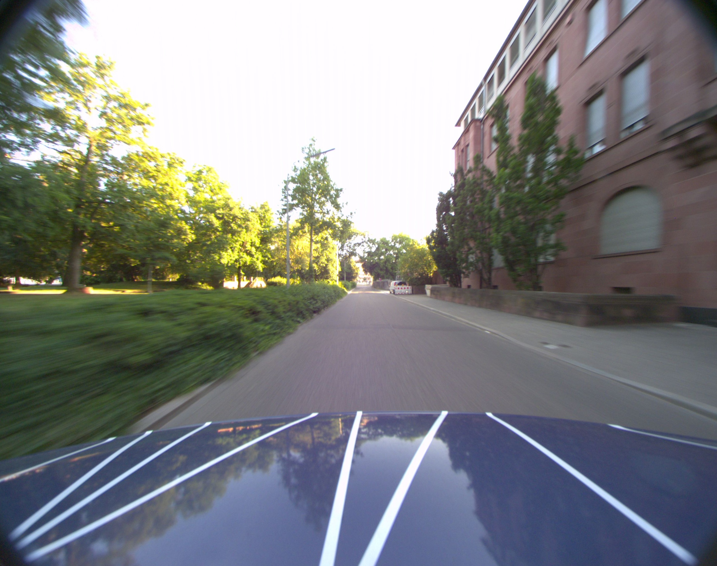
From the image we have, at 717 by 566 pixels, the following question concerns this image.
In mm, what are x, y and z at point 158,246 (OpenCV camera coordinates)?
(-12013, -2376, 15054)

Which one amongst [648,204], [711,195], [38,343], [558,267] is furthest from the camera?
[558,267]

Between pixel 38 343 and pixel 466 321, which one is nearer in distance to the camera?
pixel 38 343

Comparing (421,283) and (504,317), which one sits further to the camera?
(421,283)

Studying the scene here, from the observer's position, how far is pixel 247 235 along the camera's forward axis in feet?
95.2

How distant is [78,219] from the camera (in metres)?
21.8

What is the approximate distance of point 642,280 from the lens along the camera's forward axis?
877 centimetres

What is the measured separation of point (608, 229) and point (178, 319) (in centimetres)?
1510

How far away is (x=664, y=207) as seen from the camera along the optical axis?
818 cm

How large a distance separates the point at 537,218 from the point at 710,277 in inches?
217

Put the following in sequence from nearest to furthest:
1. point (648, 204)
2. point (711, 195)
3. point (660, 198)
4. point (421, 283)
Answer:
point (711, 195) → point (660, 198) → point (648, 204) → point (421, 283)

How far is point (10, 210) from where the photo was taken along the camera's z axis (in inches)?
743

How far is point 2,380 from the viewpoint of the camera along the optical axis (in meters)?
2.27

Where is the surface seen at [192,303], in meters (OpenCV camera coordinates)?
(-4.24, 0.43, 6.39)

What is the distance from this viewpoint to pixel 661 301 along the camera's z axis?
7.78 meters

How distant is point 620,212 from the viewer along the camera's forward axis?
978 cm

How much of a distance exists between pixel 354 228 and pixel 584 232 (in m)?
61.1

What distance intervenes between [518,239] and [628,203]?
3793 mm

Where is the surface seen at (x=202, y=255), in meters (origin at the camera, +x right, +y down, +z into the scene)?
(-19.28, -3.67, 30.78)

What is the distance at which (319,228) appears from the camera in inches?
934

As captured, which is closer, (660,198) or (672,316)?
(672,316)

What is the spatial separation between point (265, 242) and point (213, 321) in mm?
34702

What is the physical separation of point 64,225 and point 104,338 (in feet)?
94.4
